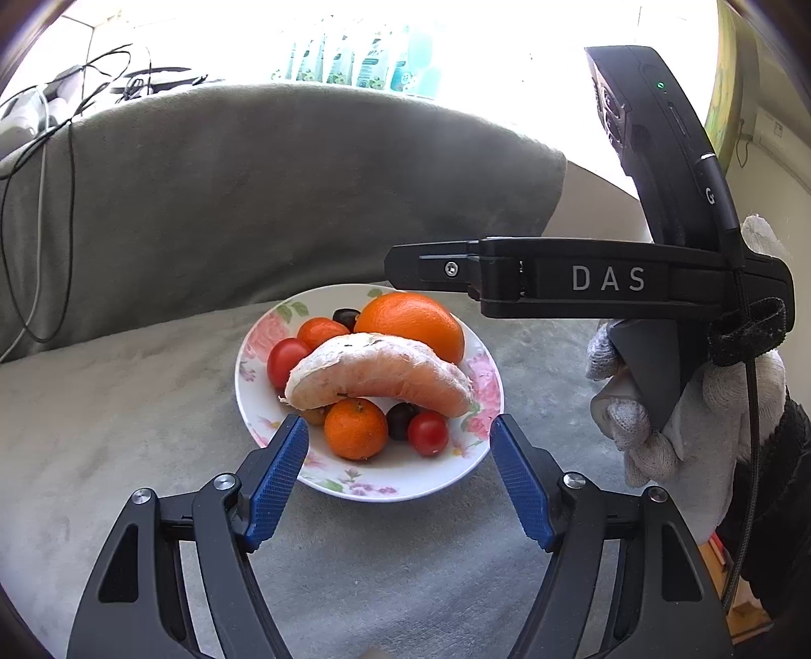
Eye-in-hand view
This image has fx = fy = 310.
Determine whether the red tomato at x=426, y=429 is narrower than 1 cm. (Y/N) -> N
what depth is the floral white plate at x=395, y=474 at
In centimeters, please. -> 16.0 cm
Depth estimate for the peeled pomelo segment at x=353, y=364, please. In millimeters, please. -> 159 mm
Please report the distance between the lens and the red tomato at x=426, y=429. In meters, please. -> 0.170 m
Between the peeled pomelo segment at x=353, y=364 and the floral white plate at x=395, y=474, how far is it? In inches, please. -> 2.6 in
